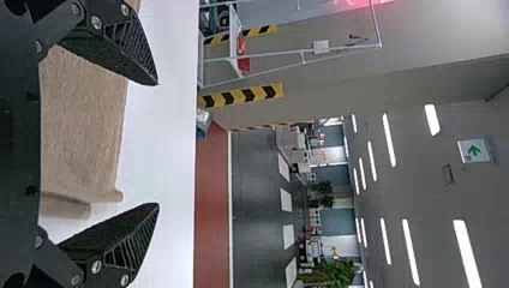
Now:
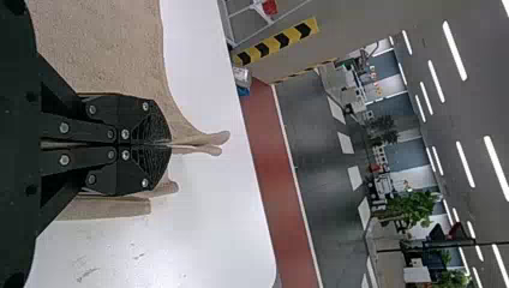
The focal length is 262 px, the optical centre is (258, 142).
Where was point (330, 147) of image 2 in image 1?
[271, 201]
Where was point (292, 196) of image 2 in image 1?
[223, 247]
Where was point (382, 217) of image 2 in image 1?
[306, 281]
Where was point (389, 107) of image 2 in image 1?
[330, 173]
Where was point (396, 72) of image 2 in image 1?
[341, 144]
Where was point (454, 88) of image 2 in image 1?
[385, 171]
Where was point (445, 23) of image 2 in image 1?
[385, 115]
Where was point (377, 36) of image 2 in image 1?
[330, 113]
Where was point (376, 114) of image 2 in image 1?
[318, 178]
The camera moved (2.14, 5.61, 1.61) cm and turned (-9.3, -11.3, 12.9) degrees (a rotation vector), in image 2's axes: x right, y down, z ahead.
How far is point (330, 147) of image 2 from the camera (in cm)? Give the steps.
Same point in image 1: (271, 201)
Lens distortion: small
Corrected for the turn = (271, 201) rotated by (9.3, 11.3, -12.9) degrees = (331, 149)
Parallax in y = 149 − 147 = 2 px, too small to triangulate
Depth ≈ 541.7 cm
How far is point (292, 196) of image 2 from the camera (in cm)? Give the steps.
Same point in image 1: (223, 247)
Lens distortion: small
Corrected for the turn = (223, 247) rotated by (9.3, 11.3, -12.9) degrees = (294, 200)
Parallax in y = 200 − 196 = 4 px, too small to triangulate
Depth ≈ 292.1 cm
